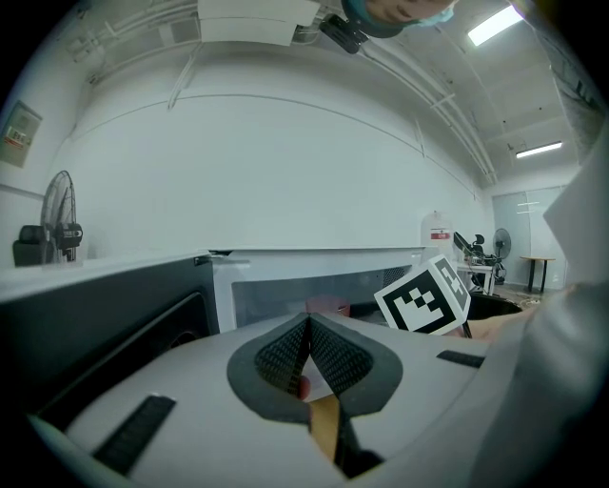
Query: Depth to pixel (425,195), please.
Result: It's 1.293 metres away.
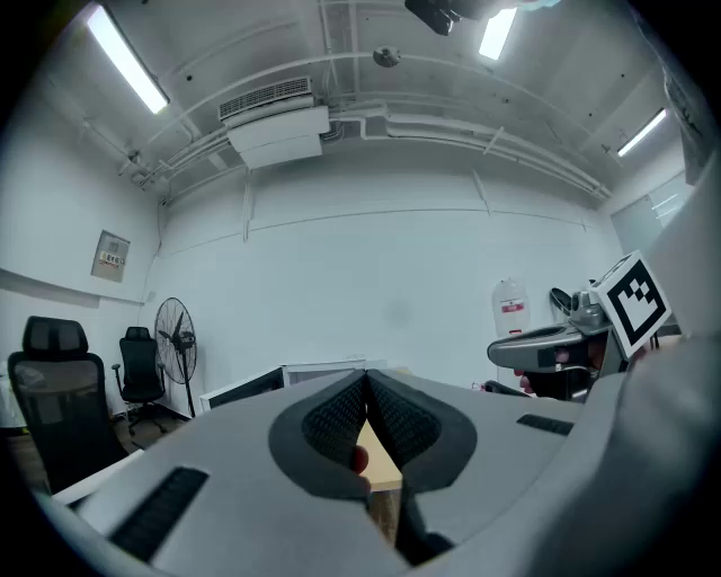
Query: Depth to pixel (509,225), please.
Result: It's 1.513 metres away.
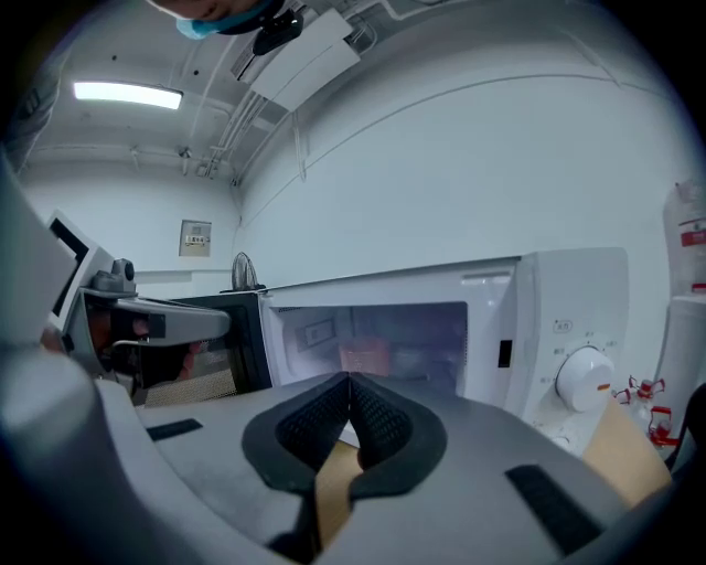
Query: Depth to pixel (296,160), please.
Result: It's 1.366 metres away.
